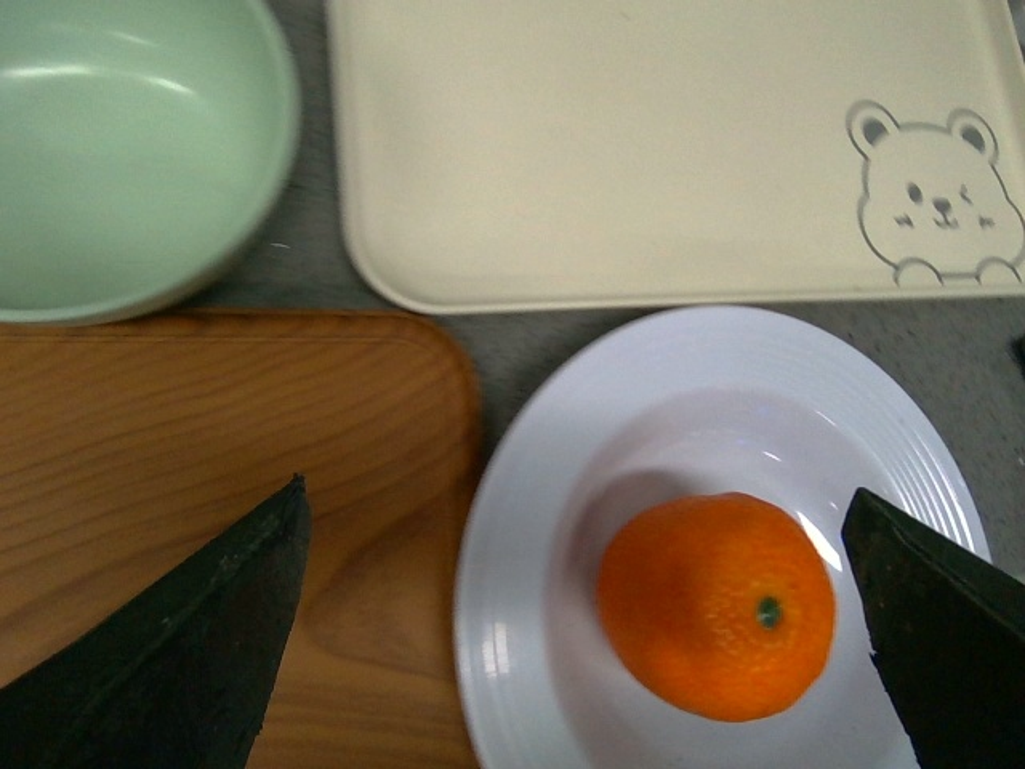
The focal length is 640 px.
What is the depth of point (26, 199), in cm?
21.2
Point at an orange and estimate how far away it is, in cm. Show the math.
Position in the image: (715, 603)
Edge pixels: (715, 497), (715, 720)
Size in the image = 720 − 497 = 223 px
Physical size ≈ 6.4 cm
Depth = focal length × physical size / size in the image = 640 × 6.4 / 223 = 18.4 cm
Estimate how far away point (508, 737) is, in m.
0.197
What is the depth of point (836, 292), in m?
0.298
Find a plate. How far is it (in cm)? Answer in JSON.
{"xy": [521, 561], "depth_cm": 21.0}
